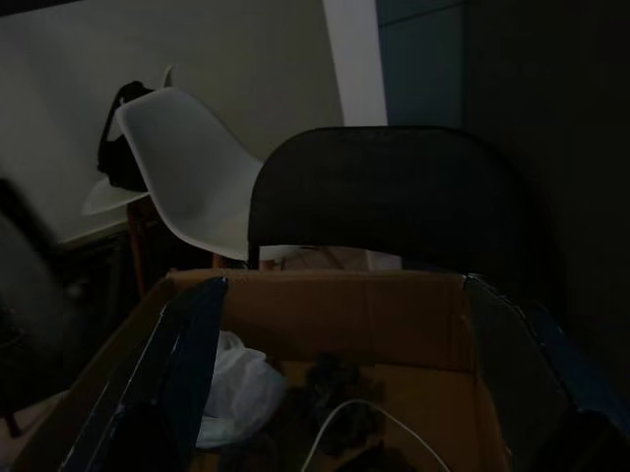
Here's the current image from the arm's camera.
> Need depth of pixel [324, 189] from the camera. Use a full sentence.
Along the camera's viewing axis, pixel [324, 189] is 604 millimetres out.
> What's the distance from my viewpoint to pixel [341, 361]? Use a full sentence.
The depth of pixel [341, 361] is 528 millimetres.
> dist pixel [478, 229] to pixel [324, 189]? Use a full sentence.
The actual distance between pixel [478, 229] and pixel [324, 189] is close to 225 millimetres.
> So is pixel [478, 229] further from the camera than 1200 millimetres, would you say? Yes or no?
No.
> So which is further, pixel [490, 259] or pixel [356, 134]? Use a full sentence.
Checking pixel [490, 259] against pixel [356, 134], the farther from the camera turns out to be pixel [356, 134].
